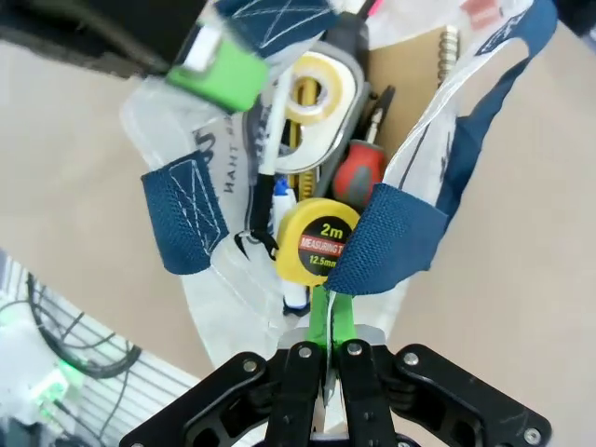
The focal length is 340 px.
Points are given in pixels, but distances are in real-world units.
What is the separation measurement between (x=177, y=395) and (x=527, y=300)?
1.761ft

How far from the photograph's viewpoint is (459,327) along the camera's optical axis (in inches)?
13.00

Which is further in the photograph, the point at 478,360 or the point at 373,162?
the point at 478,360

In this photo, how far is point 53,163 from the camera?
1.016 ft

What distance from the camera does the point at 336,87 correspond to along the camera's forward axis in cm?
23.9

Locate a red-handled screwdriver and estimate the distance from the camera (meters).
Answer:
(360, 170), 0.231 meters

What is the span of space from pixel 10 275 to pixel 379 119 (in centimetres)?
68.6

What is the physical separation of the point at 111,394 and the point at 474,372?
1.886ft

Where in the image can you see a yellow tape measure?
(316, 242)

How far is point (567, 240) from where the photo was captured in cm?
32.8

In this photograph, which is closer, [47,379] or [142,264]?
[142,264]

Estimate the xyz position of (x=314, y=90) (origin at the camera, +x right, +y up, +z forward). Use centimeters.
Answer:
(1.2, 10.5, 24.2)

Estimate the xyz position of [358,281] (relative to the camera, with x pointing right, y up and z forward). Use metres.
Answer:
(0.025, -0.021, 0.135)

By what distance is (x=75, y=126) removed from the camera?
0.31 meters

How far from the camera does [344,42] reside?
0.823 ft

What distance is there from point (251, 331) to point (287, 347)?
221 mm

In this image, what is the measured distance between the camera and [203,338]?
0.33 meters

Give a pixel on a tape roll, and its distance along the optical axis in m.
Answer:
(316, 93), 0.243 m

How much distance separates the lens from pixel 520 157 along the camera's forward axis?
0.32 meters
